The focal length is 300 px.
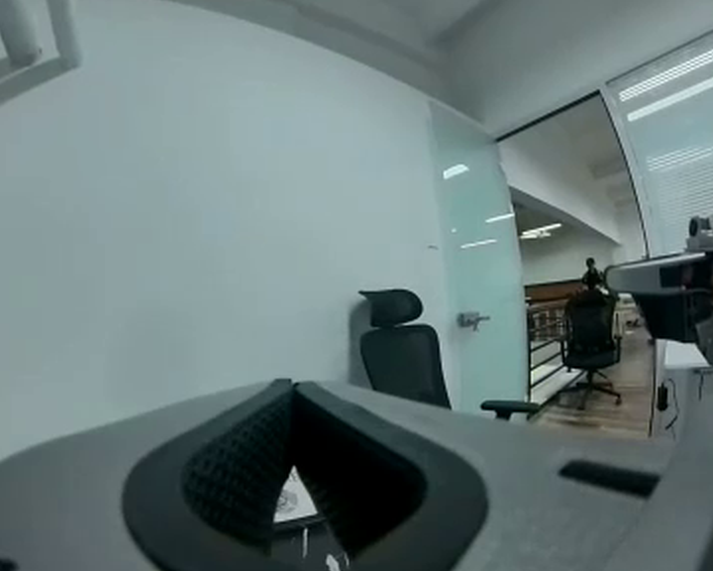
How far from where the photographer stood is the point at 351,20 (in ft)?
5.472

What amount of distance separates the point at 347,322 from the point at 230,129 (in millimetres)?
941

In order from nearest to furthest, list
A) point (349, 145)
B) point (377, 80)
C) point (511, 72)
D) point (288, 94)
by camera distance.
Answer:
point (288, 94) < point (349, 145) < point (377, 80) < point (511, 72)

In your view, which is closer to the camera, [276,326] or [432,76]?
[276,326]

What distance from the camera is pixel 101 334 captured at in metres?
0.730

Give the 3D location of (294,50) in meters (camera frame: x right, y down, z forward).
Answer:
(-0.274, -1.195, 1.220)

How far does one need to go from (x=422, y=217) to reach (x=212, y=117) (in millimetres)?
1181

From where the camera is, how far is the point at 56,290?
643 mm

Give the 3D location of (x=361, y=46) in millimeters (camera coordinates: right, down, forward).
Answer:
(106, -1696, 1762)

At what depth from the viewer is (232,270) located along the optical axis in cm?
100.5

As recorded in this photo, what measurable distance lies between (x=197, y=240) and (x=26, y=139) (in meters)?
0.732

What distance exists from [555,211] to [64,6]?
485.4cm

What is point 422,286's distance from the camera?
1594 millimetres

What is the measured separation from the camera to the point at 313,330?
1192 millimetres

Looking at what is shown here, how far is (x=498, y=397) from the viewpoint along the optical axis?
72.73 inches

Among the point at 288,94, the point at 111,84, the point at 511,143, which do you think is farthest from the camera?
the point at 511,143

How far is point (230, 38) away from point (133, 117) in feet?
2.099

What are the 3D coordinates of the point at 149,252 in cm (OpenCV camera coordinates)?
(-67.6, -9.3, 83.1)

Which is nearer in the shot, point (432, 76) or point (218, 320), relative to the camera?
point (218, 320)

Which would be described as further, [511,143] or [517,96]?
[511,143]

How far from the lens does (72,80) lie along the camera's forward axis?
622 mm

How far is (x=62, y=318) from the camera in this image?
653 mm

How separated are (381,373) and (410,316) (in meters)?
0.344
